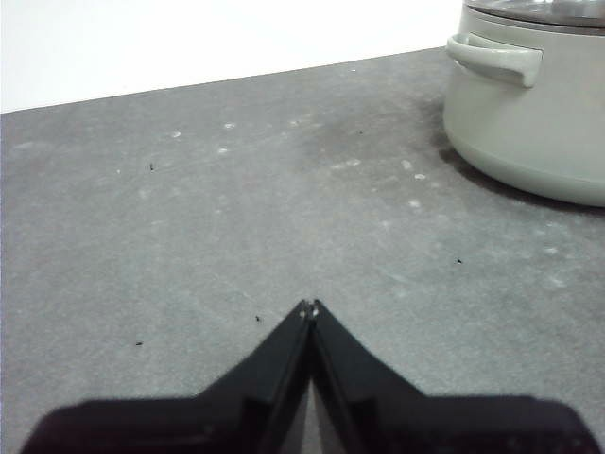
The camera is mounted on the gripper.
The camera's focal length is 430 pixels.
Measure how much further back the spot at (x=407, y=90) is relative to the spot at (x=348, y=228). Answer: It's 0.251 metres farther away.
Measure how much further back the spot at (x=503, y=111) is relative to the spot at (x=374, y=340). Answer: It's 0.074 metres farther away.
Measure how much further back the spot at (x=106, y=201) is relative to the spot at (x=294, y=246). Answer: It's 0.073 metres farther away.
Estimate the distance that separates the spot at (x=348, y=228) and the spot at (x=503, y=111). Answer: I'd say 0.147 metres.
How much distance separates the camera from the spot at (x=131, y=266)? Answer: Around 0.323 metres.
What distance separates the spot at (x=294, y=246) from the spot at (x=106, y=201)? Answer: 0.196 metres or so.
Checking: how far is the spot at (x=407, y=90) from the spot at (x=374, y=340)? Answer: That's roughly 0.439 metres.
